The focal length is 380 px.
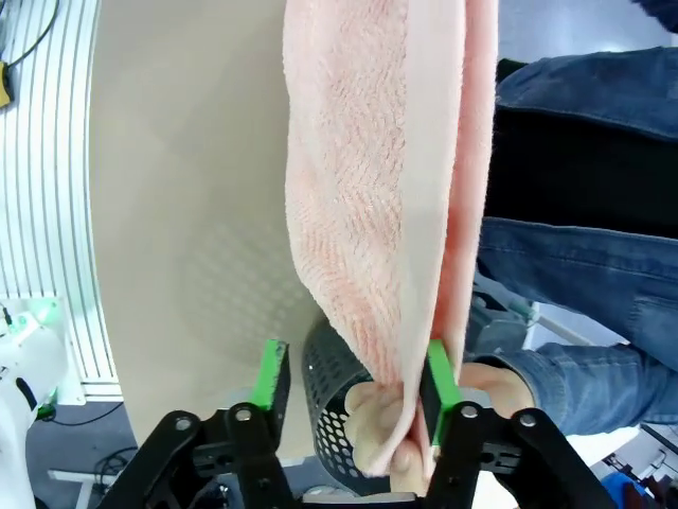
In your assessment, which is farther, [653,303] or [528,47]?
[528,47]

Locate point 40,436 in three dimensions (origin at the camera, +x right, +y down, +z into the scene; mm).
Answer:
(-1557, 904, 1395)

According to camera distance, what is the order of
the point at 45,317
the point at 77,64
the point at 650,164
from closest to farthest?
the point at 650,164 < the point at 77,64 < the point at 45,317

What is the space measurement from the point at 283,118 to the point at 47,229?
479mm

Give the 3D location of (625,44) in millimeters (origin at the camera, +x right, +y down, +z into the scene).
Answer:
(1876, -1435, 1709)

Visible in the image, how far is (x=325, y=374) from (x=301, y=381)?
181 millimetres

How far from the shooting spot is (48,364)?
1.758 ft

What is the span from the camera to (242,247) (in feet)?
1.75

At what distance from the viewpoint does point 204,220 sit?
50.6cm

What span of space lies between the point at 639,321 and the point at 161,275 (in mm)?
622

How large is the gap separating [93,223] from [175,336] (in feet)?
0.68

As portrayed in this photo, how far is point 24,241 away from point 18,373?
0.25 m

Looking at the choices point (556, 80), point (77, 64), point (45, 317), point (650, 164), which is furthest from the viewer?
point (45, 317)

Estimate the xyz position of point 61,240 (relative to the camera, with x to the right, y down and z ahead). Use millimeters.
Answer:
(-506, -40, 567)

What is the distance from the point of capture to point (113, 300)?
49.3 cm

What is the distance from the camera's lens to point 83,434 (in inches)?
57.60

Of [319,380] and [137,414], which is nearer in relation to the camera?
[319,380]

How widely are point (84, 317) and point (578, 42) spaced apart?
2469mm

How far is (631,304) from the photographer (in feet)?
1.13

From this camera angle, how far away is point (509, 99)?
1.633 feet

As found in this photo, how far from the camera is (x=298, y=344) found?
602 mm

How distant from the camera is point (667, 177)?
28.6cm

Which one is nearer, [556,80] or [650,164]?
[650,164]
